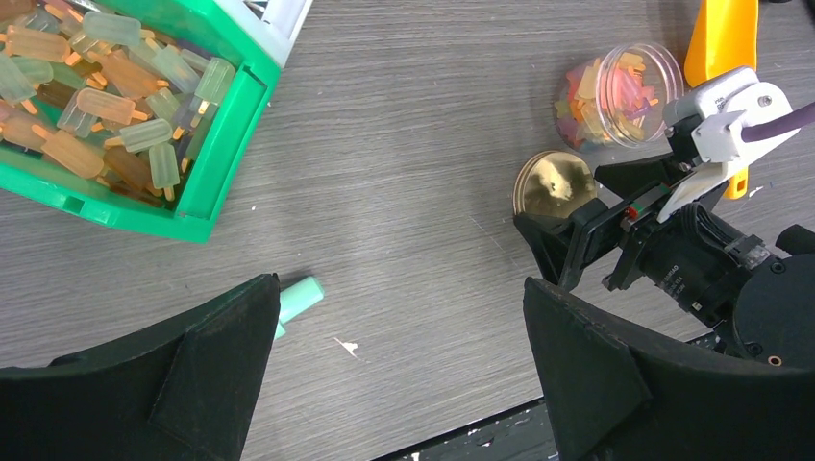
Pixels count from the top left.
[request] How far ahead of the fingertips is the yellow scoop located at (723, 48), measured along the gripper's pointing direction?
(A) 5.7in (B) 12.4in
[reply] B
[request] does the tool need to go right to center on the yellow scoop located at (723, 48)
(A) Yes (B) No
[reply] A
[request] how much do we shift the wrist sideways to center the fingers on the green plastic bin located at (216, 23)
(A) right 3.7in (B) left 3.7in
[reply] B
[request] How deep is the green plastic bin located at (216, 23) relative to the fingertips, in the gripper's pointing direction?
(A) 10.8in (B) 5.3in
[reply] B
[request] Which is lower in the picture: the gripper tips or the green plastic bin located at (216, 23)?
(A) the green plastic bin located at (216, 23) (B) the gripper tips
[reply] B
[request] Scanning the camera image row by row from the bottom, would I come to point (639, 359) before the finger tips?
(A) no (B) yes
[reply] B
